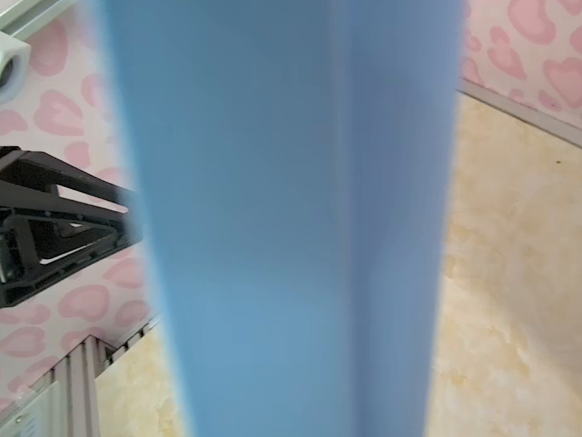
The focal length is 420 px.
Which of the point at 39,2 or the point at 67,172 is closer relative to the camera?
the point at 67,172

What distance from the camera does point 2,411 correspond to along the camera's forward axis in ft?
2.51

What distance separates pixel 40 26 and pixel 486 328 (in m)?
0.58

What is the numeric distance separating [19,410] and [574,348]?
801 millimetres

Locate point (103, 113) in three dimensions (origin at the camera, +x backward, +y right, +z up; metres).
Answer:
(-0.593, -0.249, 0.136)

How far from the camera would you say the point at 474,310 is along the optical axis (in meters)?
0.44

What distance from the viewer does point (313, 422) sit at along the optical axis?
0.06 meters

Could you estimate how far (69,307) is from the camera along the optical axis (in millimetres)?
724

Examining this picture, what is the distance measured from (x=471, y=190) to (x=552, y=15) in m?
0.22

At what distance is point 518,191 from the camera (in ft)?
1.59

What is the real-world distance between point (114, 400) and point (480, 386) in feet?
1.66

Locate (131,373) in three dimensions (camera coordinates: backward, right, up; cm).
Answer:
(-66.8, -22.6, -20.8)

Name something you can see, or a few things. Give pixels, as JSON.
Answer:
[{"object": "lid", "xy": [291, 131]}]

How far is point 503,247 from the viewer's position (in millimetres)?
459

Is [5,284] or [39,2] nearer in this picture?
[5,284]

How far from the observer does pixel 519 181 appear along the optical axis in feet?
1.61

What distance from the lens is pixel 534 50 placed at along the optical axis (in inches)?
19.15

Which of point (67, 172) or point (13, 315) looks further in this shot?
point (13, 315)
